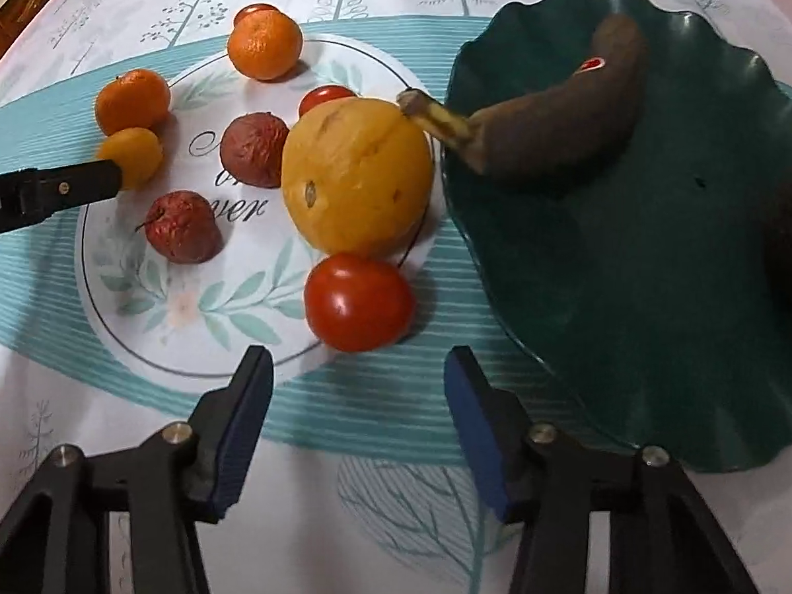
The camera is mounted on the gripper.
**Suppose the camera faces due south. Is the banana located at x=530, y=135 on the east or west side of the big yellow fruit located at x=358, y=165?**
west

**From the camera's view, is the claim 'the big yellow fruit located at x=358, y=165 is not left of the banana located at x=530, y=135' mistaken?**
yes

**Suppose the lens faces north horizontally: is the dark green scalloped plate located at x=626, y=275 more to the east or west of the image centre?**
east

